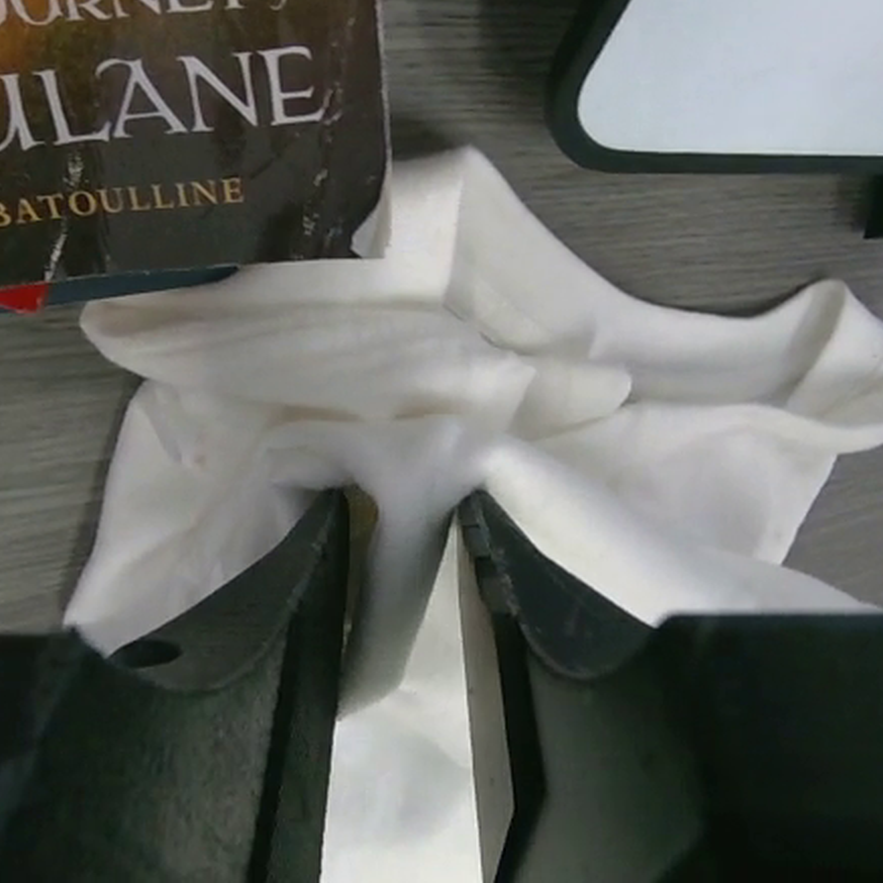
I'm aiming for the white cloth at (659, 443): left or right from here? Right.
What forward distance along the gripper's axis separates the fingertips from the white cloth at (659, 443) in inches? 1.9 inches.
